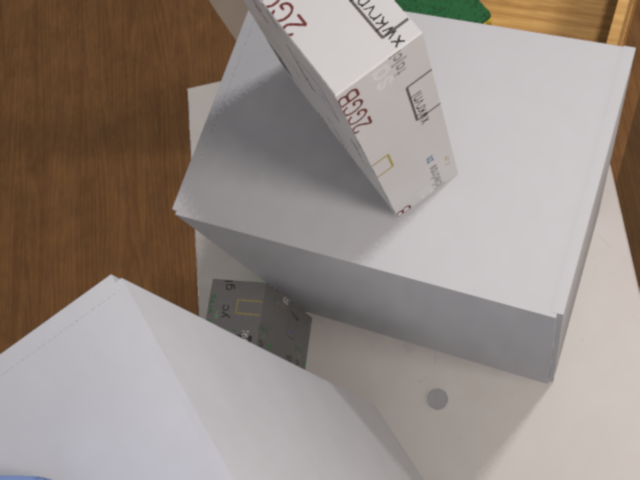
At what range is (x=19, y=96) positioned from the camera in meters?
2.325

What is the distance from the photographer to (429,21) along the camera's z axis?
0.652 m

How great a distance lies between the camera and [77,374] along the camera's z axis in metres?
0.370

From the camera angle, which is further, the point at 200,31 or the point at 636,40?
the point at 200,31

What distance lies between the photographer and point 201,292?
42.05 inches

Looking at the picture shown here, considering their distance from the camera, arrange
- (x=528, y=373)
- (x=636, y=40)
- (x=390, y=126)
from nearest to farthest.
(x=390, y=126) < (x=528, y=373) < (x=636, y=40)

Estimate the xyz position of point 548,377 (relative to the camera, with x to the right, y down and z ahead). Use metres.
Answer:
(0.246, 0.148, 0.869)

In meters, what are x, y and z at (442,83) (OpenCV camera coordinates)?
(0.096, -0.123, 0.633)

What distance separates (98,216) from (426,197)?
1673 millimetres

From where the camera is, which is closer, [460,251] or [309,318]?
[460,251]

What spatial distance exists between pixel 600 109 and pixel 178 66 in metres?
1.768

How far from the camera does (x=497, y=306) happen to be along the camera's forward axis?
589 mm

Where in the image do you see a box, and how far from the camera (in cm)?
[366, 88], 43.2 cm

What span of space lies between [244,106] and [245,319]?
25.5 centimetres

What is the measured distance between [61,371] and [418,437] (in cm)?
64.2

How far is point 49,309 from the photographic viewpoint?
2100 millimetres

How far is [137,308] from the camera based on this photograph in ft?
1.219

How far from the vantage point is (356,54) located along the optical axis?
1.394 feet
